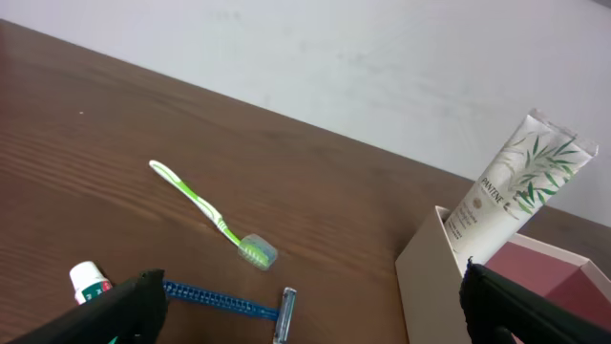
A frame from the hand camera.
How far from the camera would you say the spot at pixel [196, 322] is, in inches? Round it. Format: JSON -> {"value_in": 9}
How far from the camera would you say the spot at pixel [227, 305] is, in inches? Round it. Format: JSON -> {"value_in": 10}
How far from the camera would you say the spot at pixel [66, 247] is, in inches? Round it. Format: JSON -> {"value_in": 10}
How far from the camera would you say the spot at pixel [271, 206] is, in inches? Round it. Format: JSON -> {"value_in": 15}
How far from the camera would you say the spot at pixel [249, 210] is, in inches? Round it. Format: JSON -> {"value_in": 14}
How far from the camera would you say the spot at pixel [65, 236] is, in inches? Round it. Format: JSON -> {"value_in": 10}
